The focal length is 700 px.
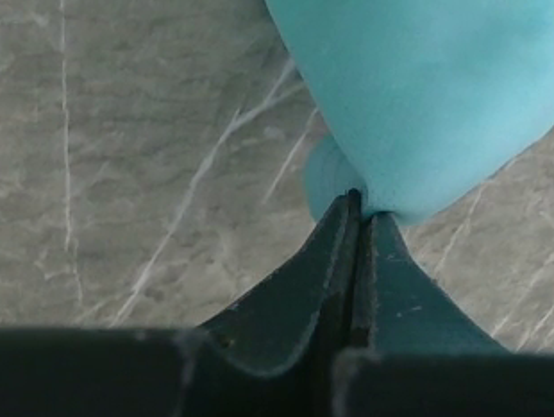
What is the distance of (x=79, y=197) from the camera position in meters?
0.258

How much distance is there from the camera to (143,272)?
0.283m

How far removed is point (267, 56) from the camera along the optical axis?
0.836 feet

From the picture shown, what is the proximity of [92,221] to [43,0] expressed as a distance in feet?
0.264

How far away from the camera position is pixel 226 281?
0.299m

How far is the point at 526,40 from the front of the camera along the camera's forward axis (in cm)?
17.3

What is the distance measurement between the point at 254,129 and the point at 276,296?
0.178m

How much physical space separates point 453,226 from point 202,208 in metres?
0.124

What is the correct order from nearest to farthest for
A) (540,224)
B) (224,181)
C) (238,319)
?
(238,319) < (224,181) < (540,224)

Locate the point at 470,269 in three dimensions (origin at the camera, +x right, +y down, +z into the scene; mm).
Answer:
(98, 31, 350)

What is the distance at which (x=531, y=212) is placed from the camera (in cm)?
34.6

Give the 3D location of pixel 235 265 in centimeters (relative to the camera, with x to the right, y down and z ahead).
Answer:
(-1.6, 2.3, 29.7)

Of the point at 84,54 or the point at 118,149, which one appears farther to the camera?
the point at 118,149

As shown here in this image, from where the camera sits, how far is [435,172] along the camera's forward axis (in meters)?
0.160

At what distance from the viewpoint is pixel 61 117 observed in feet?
0.793

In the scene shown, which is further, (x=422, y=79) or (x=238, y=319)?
(x=422, y=79)

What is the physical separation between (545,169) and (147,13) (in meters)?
0.208

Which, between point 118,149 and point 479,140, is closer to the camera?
point 479,140

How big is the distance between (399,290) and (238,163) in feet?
0.604

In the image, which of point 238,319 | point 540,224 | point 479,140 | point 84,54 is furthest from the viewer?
point 540,224

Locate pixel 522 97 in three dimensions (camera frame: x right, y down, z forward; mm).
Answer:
(62, -28, 168)

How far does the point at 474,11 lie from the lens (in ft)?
0.578

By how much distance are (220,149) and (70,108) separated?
0.055 metres
